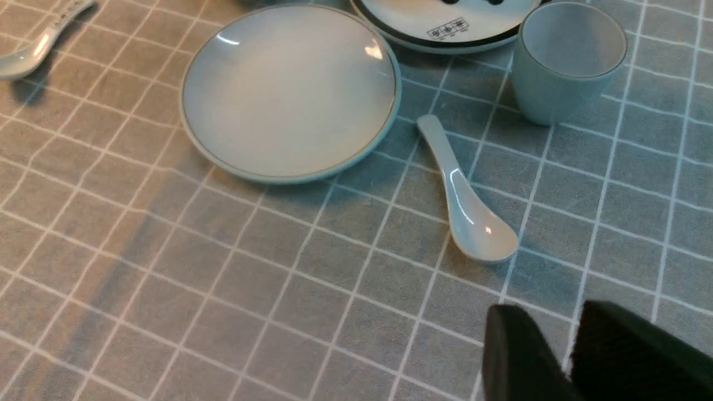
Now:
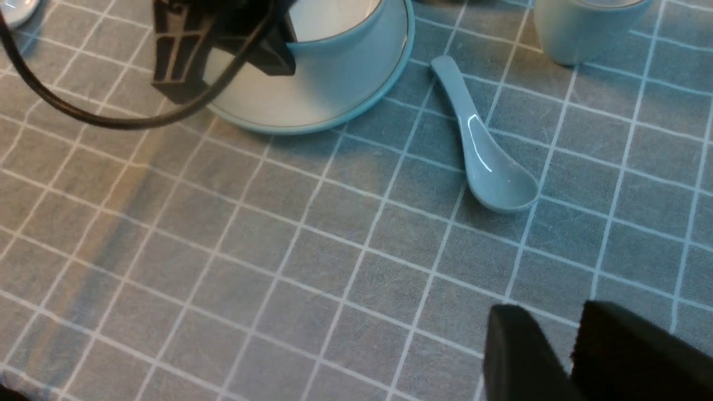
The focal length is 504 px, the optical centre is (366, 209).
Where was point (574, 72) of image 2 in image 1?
[550, 132]
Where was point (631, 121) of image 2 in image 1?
[604, 179]
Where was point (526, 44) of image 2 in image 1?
[505, 105]
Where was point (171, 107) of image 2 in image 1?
[171, 155]
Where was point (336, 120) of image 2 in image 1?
[328, 171]
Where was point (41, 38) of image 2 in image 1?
[47, 87]
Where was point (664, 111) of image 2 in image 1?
[633, 170]
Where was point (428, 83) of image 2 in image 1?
[414, 138]
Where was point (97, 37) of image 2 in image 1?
[101, 87]
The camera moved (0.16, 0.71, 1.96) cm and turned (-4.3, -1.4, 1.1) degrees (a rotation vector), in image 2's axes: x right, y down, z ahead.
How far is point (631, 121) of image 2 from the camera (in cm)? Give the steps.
Same point in image 1: (604, 179)
Lens distortion: small
Corrected for the turn = (604, 179) rotated by (4.3, 1.4, -1.1) degrees = (620, 135)
Shift in y = 135 - 121 = 14 px
Pixels from centre = 135 - 209 = -74 px
Depth = (focal length · move down - pixels from centre · move ahead) / shift = (504 · 0.71 - (-74) · 1.96) / 14 = (357.84 - (-145.04)) / 14 = 502.88 / 14 = 35.9 cm
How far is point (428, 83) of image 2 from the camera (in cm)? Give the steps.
Same point in image 1: (414, 138)
Lens distortion: small
Corrected for the turn = (414, 138) rotated by (4.3, 1.4, -1.1) degrees = (425, 98)
Shift in y = 98 - 83 = 15 px
Pixels from centre = 98 - 209 = -111 px
Depth = (focal length · move down - pixels from centre · move ahead) / shift = (504 · 0.71 - (-111) · 1.96) / 15 = (357.84 - (-217.56)) / 15 = 575.4 / 15 = 38.4 cm
